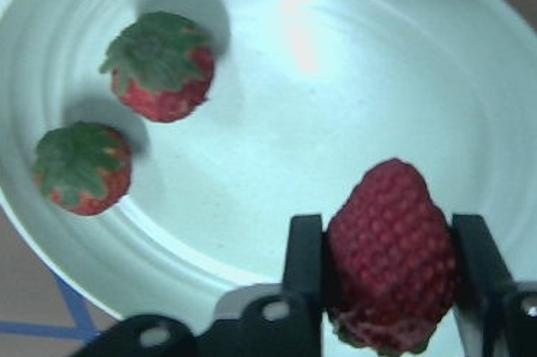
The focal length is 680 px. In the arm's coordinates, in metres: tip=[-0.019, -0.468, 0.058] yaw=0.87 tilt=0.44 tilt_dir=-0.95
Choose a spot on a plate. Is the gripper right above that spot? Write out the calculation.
Plate: at (363, 50)
Going straight down, the gripper lands at: (390, 248)
Offset right in the image ≈ -0.012 m
Offset up in the image ≈ 0.012 m
Image right, in the arm's axes = (cos(yaw), sin(yaw)) = (cos(0.87), sin(0.87)) = (0.645, 0.764)
Image up, in the arm's axes = (-sin(yaw), cos(yaw)) = (-0.764, 0.645)
Move = offset right × image right + offset up × image up = -0.012 × (0.645, 0.764) + 0.012 × (-0.764, 0.645) = (-0.017, -0.001) m
Target = tip + move = (-0.019, -0.468) + (-0.017, -0.001) = (-0.036, -0.469) m
Distance to move = √((-0.017)² + (-0.001)²) = 0.017 m
Lined up (within 0.02 m)? 0.017 < 0.02, so yes
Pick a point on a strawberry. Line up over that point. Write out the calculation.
Strawberry: at (389, 237)
Going straight down, the gripper lands at: (390, 248)
Offset right in the image ≈ 0.001 m
Offset up in the image ≈ 0.020 m
Image right, in the arm's axes = (cos(yaw), sin(yaw)) = (cos(0.87), sin(0.87)) = (0.645, 0.764)
Image up, in the arm's axes = (-sin(yaw), cos(yaw)) = (-0.764, 0.645)
Move = offset right × image right + offset up × image up = 0.001 × (0.645, 0.764) + 0.020 × (-0.764, 0.645) = (-0.015, 0.014) m
Target = tip + move = (-0.019, -0.468) + (-0.015, 0.014) = (-0.034, -0.454) m
Distance to move = √((-0.015)² + 0.014²) = 0.021 m
Lined up before the move (within 0.02 m)? 0.021 ≥ 0.02, so no
